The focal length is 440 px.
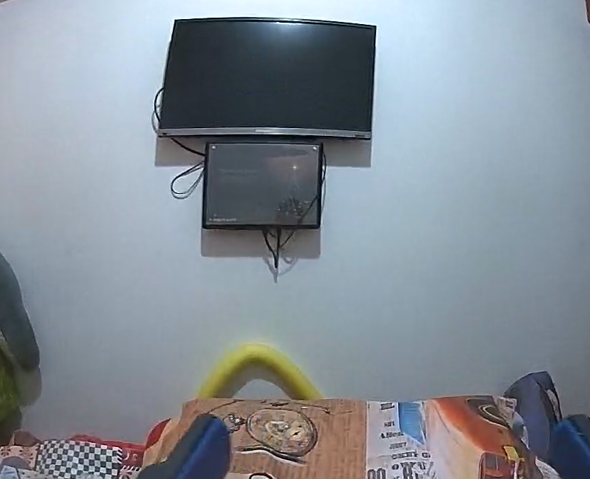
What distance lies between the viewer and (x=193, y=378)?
58.72 inches

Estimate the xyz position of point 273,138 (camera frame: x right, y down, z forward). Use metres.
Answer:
(-0.082, -0.339, 1.442)

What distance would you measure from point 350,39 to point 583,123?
1081mm

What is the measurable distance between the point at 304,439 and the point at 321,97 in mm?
1106

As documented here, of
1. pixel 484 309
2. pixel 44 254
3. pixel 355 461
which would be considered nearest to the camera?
pixel 355 461

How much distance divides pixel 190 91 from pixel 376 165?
70.3 centimetres

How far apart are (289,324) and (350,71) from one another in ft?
2.98

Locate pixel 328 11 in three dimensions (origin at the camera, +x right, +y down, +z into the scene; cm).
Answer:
(8.1, -86.4, 149.1)

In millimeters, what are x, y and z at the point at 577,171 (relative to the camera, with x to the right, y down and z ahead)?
(1182, -333, 1573)

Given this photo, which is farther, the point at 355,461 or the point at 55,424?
the point at 55,424

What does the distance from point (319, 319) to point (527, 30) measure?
1492 mm

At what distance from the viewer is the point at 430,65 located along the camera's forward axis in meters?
1.52

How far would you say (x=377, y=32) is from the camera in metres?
1.50

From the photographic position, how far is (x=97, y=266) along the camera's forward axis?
1.46 meters

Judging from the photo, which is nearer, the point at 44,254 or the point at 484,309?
the point at 44,254

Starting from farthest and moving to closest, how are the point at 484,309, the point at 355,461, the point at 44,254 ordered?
1. the point at 484,309
2. the point at 44,254
3. the point at 355,461

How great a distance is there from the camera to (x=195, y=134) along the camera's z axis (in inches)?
55.69

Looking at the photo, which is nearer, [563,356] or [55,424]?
[55,424]

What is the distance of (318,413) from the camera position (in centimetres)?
78.4

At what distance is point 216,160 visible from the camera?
4.609 feet

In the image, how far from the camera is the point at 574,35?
1.56m

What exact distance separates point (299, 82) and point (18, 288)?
1.23 metres

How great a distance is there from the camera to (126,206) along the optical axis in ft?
4.80
